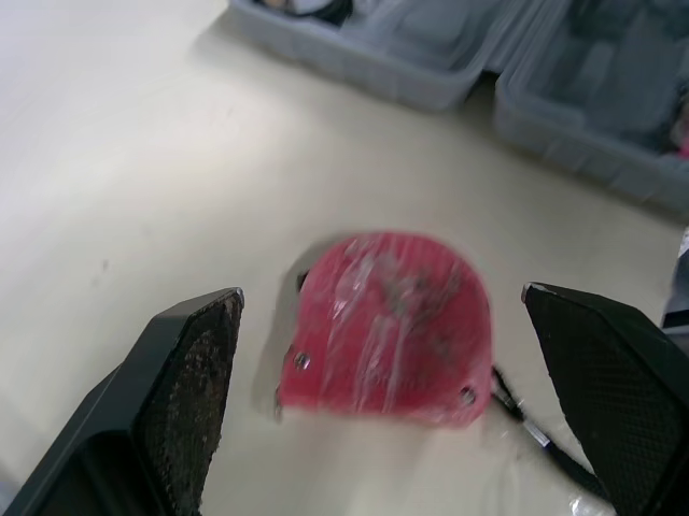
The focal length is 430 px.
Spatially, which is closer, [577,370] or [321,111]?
[577,370]

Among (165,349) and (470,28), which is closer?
(165,349)

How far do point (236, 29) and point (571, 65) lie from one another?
0.483ft

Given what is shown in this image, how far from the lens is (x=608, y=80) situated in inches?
6.89

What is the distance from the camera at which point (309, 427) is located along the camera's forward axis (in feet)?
0.386

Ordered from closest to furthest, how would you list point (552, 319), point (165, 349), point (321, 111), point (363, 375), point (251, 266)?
point (165, 349) → point (552, 319) → point (363, 375) → point (251, 266) → point (321, 111)

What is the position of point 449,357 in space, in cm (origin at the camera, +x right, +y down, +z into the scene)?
(2.8, 2.6, 11.5)

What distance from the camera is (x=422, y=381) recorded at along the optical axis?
0.370 feet

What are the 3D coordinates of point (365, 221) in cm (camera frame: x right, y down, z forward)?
(0.6, -1.3, 14.9)

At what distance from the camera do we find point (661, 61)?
0.178 meters

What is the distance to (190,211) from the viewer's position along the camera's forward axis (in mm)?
152

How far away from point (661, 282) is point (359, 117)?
12.3 cm

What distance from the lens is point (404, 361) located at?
11.5 cm

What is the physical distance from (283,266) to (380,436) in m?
0.061

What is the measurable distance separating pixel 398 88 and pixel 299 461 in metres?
0.140

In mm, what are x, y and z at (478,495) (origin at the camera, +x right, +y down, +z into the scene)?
(35, 63, 113)

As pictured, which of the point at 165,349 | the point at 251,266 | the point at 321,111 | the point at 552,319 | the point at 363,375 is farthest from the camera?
the point at 321,111

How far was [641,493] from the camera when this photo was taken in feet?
0.209

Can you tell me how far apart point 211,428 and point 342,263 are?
63 millimetres

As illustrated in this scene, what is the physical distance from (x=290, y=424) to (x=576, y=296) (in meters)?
0.080

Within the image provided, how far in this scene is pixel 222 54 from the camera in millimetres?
185

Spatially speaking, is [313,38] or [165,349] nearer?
[165,349]

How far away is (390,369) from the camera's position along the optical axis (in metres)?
0.114
